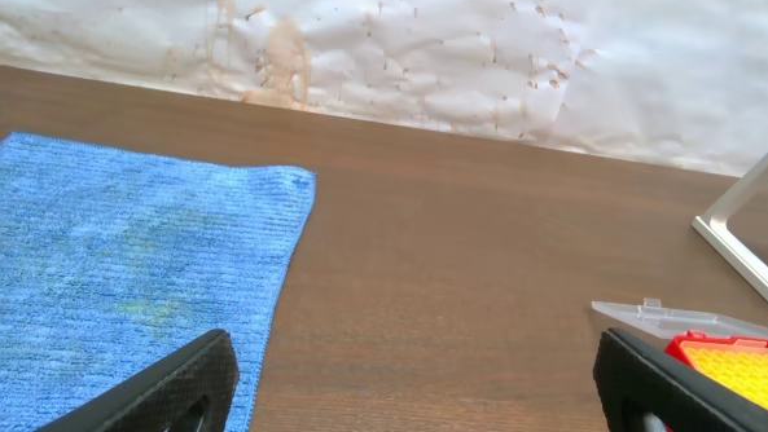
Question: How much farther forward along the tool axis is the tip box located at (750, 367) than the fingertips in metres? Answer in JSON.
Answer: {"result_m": 0.121}

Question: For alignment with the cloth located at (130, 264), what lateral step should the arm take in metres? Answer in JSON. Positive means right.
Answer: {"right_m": -0.211}

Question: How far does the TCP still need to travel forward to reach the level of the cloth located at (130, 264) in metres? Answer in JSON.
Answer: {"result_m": 0.166}

